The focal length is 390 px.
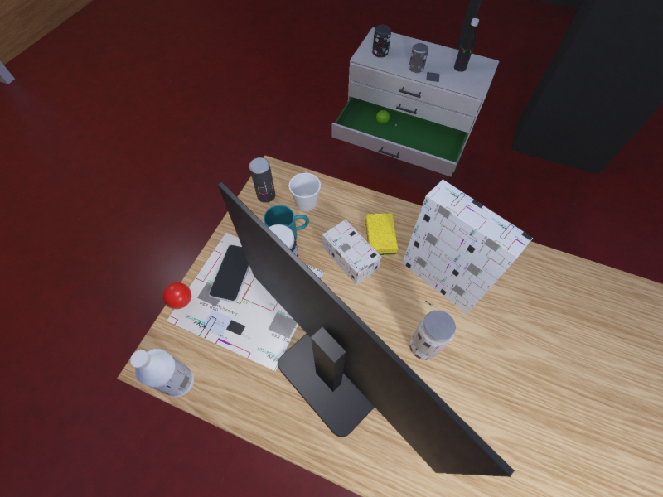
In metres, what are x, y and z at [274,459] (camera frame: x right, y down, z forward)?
(-0.220, 0.818, 1.500)

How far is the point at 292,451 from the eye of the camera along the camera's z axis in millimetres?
788

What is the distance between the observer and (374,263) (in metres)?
0.938

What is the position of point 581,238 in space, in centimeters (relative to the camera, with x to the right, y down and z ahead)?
(129.2, -4.9, 199.9)

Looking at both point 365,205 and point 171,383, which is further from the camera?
point 365,205

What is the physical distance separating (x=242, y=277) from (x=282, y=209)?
200mm

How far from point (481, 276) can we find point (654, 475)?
0.520 meters

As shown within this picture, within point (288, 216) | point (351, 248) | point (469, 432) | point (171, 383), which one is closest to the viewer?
point (469, 432)

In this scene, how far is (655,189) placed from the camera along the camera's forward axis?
216.2 centimetres

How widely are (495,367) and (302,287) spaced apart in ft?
1.819

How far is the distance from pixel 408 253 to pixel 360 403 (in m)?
0.363

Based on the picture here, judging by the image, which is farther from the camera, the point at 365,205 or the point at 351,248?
the point at 365,205

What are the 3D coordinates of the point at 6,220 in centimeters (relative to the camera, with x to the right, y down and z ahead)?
(-171.5, -14.6, 203.8)

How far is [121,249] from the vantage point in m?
1.955

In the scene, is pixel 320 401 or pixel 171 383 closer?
pixel 171 383

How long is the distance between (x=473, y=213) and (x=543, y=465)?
53.0 cm

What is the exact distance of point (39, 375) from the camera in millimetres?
1650

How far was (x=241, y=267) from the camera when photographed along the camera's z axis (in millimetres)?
984

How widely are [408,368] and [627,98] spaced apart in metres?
2.072

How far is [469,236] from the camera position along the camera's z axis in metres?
0.738

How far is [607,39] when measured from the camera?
1657 millimetres

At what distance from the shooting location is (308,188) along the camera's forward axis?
3.569 feet

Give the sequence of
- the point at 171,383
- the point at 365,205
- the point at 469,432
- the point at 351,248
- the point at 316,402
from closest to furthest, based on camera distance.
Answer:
the point at 469,432 < the point at 171,383 < the point at 316,402 < the point at 351,248 < the point at 365,205
